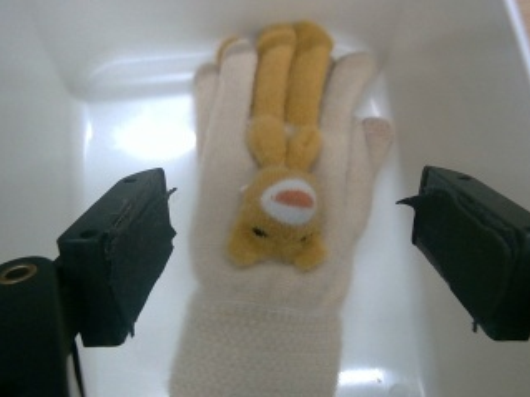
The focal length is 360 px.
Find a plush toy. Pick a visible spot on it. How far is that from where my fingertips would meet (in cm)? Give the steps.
Where the fingertips would meet: pixel (285, 182), depth ≈ 10.8 cm
Plush toy: pixel (279, 218), depth ≈ 18.2 cm
Ahead = object depth − fingertip depth = 18.2 − 10.8 = 7.4 cm
Right of the fingertips ≈ 0.1 cm
Down from the fingertips ≈ 1.5 cm
Total distance = √(ahead² + right² + down²) = √(7.4² + 0.1² + 1.5²) = 7.6 cm
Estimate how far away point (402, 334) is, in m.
0.206
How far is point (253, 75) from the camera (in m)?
0.209
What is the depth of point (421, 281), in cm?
20.8
